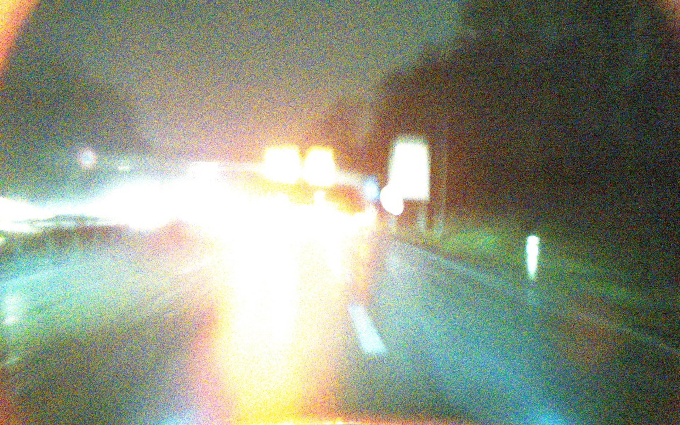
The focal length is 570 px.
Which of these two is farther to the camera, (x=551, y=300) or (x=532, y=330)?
(x=551, y=300)

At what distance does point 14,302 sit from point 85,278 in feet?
52.5

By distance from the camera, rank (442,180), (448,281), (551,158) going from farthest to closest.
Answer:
(442,180), (551,158), (448,281)

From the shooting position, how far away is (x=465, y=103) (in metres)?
26.9

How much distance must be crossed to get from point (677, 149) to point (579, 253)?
460 cm

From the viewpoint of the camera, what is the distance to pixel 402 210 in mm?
37503

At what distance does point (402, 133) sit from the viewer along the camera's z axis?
37.1m

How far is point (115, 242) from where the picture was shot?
24.2 m

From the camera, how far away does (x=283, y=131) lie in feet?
255

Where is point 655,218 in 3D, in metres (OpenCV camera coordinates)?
(7.79, 0.22, 14.39)

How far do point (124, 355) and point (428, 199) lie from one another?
1271 inches

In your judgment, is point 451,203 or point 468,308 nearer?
point 468,308

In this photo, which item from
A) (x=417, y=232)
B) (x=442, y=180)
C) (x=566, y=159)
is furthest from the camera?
(x=442, y=180)

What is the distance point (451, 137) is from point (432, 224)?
9716mm

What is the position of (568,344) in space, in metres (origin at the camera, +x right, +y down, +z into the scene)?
(2.64, 1.52, 6.77)

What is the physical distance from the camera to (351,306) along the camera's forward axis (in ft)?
30.3

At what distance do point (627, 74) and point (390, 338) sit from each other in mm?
14392

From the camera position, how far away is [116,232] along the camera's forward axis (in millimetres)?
24429

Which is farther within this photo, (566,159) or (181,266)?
(566,159)

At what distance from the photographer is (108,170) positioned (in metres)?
24.2

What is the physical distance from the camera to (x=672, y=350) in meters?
6.59

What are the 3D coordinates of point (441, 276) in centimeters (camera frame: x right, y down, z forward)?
(222, 149, 1327)

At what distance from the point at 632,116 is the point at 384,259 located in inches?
861
